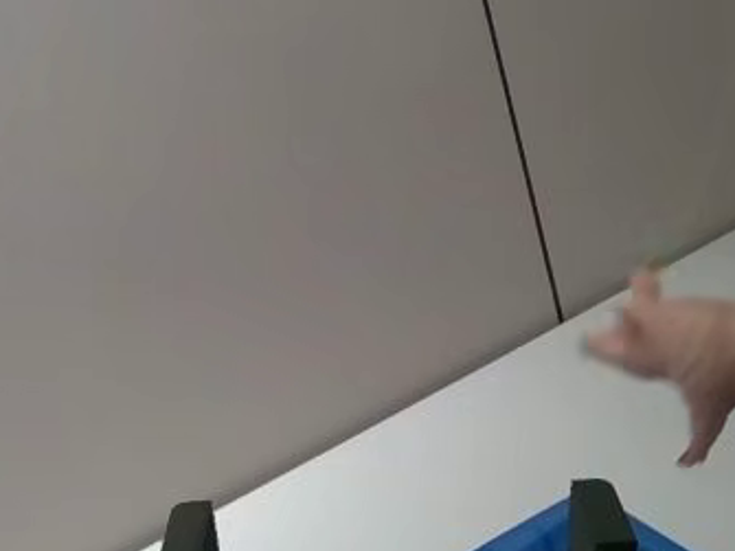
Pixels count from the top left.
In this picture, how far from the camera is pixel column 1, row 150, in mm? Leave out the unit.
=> 457
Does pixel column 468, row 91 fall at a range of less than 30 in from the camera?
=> Yes.
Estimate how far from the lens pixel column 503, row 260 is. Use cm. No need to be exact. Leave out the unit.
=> 63
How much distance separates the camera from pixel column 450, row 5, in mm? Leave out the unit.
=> 569
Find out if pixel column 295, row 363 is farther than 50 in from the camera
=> No.
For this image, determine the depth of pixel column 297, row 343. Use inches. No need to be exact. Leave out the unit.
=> 22
